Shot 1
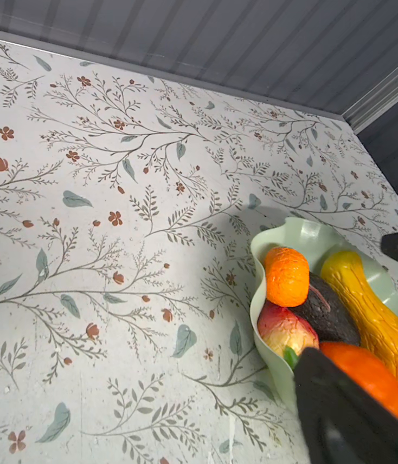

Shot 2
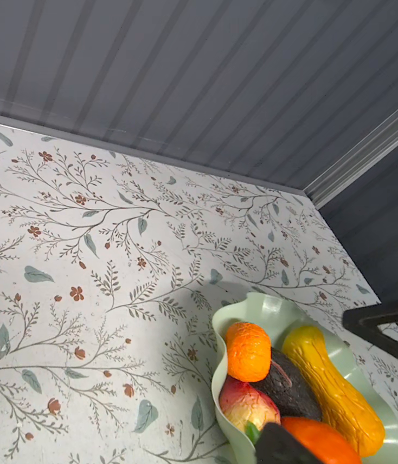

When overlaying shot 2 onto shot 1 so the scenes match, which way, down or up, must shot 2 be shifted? up
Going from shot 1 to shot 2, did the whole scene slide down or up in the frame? down
